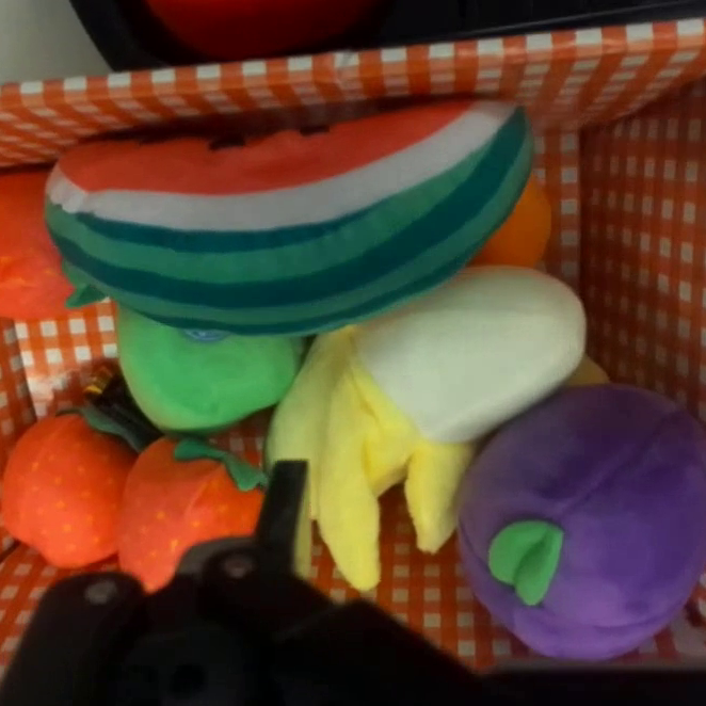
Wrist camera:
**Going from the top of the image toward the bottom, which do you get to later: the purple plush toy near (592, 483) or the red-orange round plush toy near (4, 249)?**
the purple plush toy

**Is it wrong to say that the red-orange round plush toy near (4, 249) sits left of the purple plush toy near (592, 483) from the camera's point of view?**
no

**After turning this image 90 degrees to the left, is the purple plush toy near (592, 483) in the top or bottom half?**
top

